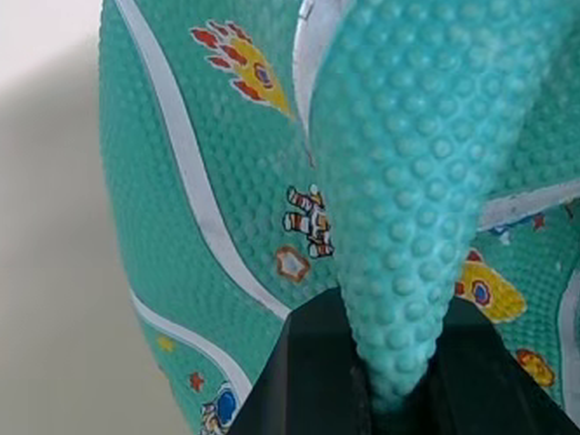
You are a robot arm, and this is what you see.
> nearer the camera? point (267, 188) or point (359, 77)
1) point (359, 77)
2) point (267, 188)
1
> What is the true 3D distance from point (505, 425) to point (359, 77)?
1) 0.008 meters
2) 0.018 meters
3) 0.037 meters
3
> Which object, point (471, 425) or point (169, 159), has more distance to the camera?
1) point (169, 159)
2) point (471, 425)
1
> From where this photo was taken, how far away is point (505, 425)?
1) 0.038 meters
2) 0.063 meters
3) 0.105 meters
2
